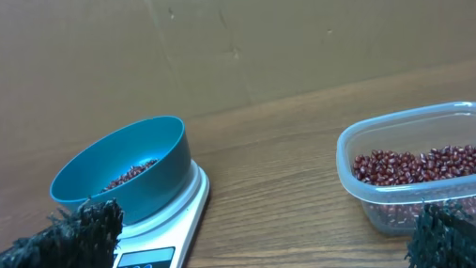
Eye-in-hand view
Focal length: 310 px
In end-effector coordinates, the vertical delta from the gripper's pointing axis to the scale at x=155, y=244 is 21 cm down.
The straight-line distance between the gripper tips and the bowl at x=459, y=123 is 30 cm.
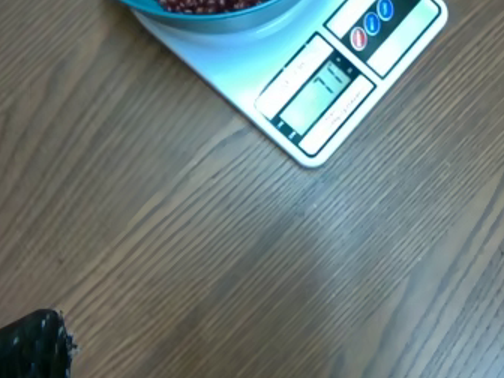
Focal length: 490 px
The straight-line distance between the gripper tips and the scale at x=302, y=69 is 25 cm.
